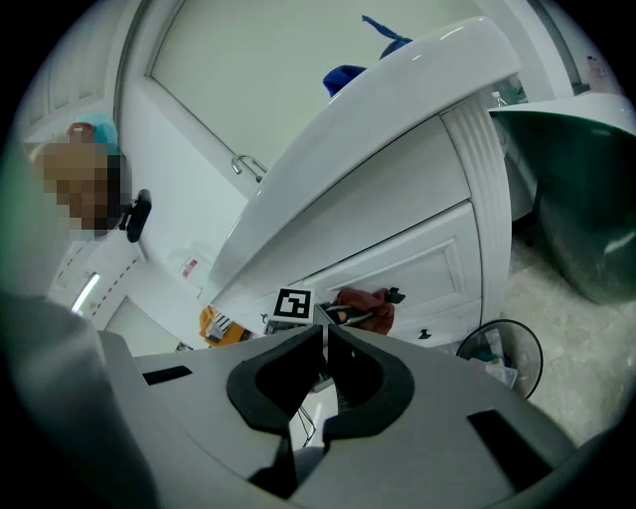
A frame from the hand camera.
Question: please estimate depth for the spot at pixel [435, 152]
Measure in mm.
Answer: 99 mm.

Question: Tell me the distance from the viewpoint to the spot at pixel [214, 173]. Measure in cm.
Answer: 65.4 cm.

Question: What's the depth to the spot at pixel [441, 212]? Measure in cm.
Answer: 13.8 cm.

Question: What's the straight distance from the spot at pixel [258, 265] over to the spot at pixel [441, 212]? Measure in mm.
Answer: 300 mm.

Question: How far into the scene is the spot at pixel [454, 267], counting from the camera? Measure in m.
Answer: 0.176 m.

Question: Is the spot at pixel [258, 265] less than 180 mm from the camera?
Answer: Nope.

